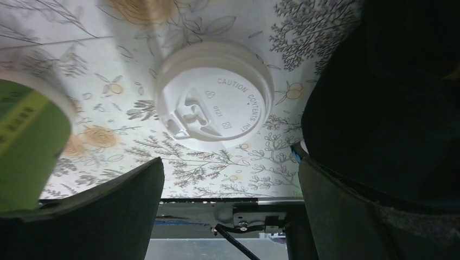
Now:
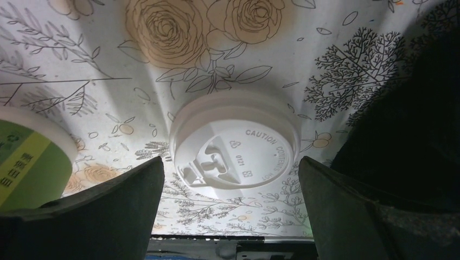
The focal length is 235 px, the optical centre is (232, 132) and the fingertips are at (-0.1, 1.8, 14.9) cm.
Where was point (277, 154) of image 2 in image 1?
[250, 103]
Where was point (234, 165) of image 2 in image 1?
[213, 117]
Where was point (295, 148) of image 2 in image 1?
[268, 98]
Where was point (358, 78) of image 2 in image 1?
[318, 24]
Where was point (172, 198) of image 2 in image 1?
[166, 159]
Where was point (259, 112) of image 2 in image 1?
[228, 62]
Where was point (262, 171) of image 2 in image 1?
[239, 122]
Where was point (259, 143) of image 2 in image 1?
[231, 92]
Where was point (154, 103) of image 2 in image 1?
[136, 60]
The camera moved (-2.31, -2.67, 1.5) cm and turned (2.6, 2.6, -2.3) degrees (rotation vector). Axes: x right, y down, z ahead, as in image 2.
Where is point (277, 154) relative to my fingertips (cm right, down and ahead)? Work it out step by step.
Same point in image 1: (250, 103)
Lens distortion: small
With the camera's turn undone = (250, 103) rotated by (-2.6, -2.6, 2.3) degrees = (240, 114)
Shift in y = 114 - 154 = -40 px
Pixels from centre = 114 - 132 = -18 px
Depth = (focal length * move down - pixels from centre * move ahead) / shift = (235 * (-2.67) - (-18) * 1.5) / (-40) = (-627.45 - (-27)) / (-40) = -600.45 / (-40) = 15.0 cm
Right of the camera = (x - centre x) * depth / focal length = (277 - 232) * 15.0 / 235 = 2.9 cm
Down from the camera = (y - centre y) * depth / focal length = (154 - 132) * 15.0 / 235 = 1.4 cm
Offset = (right, down, depth) - fingertips = (2.9, 1.4, 15.0) - (-0.1, 1.8, 14.9) = (3.0, -0.4, 0.1) cm
Is that point where the fingertips would close? maybe
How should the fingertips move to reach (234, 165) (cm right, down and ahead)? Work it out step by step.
Same point in image 1: (213, 117)
Lens distortion: small
With the camera's turn undone = (213, 117) rotated by (-2.6, -2.6, 2.3) degrees = (203, 127)
Shift in y = 127 - 165 = -38 px
Pixels from centre = 127 - 132 = -5 px
Depth = (focal length * move down - pixels from centre * move ahead) / shift = (235 * (-2.67) - (-5) * 1.5) / (-38) = (-627.45 - (-7.5)) / (-38) = -619.95 / (-38) = 16.3 cm
Right of the camera = (x - centre x) * depth / focal length = (234 - 232) * 16.3 / 235 = 0.1 cm
Down from the camera = (y - centre y) * depth / focal length = (165 - 132) * 16.3 / 235 = 2.3 cm
Offset = (right, down, depth) - fingertips = (0.1, 2.3, 16.3) - (-0.1, 1.8, 14.9) = (0.2, 0.5, 1.4) cm
Is that point where the fingertips would close? maybe
